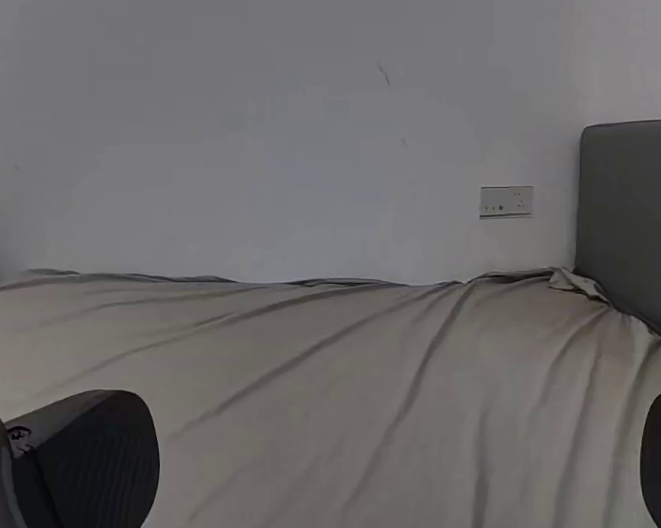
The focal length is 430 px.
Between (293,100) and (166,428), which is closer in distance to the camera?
(166,428)

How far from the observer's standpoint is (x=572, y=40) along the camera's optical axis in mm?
1102

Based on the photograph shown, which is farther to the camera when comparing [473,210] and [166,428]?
[473,210]

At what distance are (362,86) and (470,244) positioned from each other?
598mm

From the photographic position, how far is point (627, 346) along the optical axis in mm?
792

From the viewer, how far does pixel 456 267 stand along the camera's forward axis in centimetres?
135.1

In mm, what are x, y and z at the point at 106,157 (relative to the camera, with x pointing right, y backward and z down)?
(-771, -1332, -329)

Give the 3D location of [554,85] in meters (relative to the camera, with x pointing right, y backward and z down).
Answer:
(0.701, -1.156, -0.552)

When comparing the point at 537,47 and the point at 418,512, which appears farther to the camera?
the point at 537,47

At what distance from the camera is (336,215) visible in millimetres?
1330

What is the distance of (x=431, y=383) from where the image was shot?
77.8 cm

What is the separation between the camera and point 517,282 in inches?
50.78

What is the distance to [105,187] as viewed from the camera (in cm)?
136.0

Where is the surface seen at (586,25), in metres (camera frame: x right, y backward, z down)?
(0.819, -1.080, -0.758)

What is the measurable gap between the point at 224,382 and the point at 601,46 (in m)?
1.415

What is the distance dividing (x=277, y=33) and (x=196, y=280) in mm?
825

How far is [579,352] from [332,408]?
524 millimetres

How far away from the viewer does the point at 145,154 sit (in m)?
1.320

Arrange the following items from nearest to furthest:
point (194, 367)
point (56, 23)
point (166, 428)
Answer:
point (166, 428)
point (194, 367)
point (56, 23)

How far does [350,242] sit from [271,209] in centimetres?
26.8

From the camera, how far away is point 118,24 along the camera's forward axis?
120.6 cm

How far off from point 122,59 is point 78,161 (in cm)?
38.3

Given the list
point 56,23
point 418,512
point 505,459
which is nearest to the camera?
point 418,512
